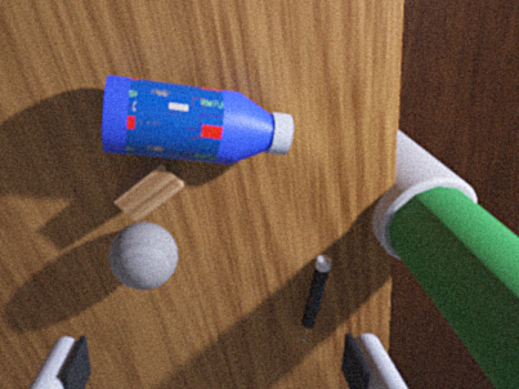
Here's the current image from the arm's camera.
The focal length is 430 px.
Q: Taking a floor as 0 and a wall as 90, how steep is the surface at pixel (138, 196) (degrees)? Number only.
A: 0
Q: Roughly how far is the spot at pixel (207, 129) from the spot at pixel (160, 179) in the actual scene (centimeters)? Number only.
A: 5.9
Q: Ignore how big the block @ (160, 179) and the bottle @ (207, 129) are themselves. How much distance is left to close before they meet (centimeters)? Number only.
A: 0.5
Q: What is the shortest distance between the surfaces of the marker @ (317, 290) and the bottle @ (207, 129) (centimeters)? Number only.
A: 13.1
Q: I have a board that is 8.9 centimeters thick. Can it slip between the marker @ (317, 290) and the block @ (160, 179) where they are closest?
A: Yes.
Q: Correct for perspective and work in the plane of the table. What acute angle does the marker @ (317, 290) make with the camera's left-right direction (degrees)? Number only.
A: 83
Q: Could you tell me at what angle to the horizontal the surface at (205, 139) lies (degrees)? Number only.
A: 2
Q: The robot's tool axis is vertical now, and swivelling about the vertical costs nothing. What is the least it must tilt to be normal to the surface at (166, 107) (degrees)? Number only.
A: 40
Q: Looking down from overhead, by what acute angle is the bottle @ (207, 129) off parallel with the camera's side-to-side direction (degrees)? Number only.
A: 12
